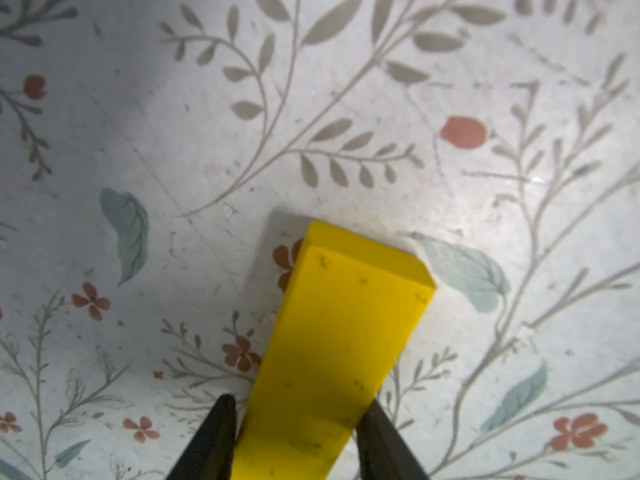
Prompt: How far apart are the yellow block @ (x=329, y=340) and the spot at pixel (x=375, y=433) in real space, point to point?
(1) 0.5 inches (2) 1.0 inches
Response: 2

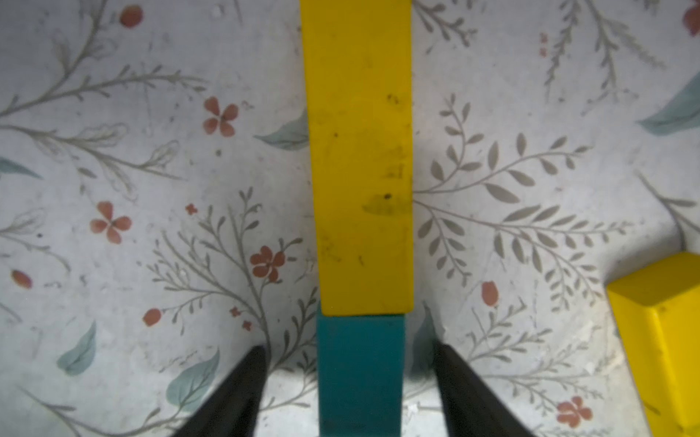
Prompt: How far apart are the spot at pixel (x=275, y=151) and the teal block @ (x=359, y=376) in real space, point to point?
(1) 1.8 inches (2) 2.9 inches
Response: 2

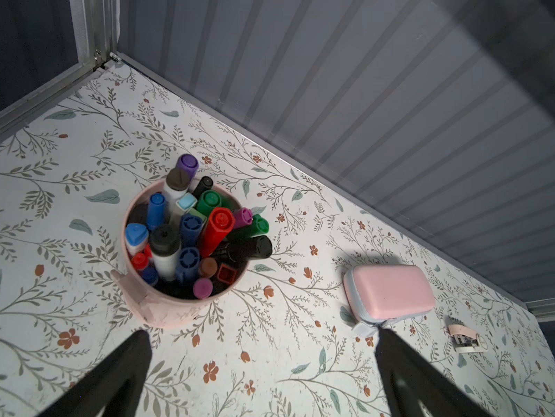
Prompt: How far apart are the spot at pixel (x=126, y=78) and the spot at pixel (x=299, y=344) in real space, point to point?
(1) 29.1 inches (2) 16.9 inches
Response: 2

